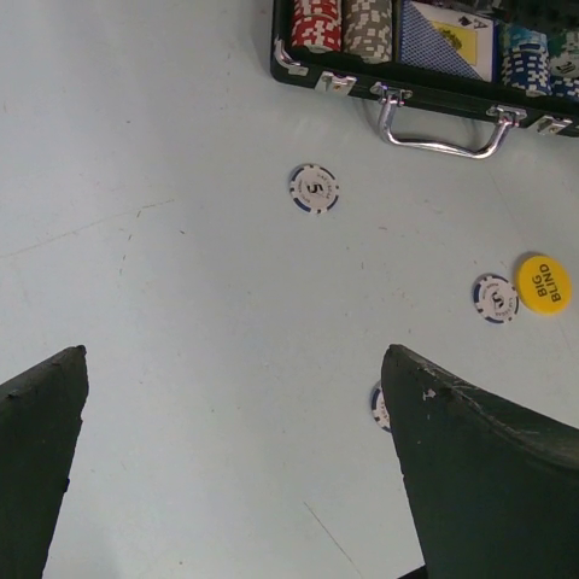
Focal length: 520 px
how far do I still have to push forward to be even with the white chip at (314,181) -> ~0.251 meters
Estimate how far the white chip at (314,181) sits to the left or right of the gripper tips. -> 0.063 meters right
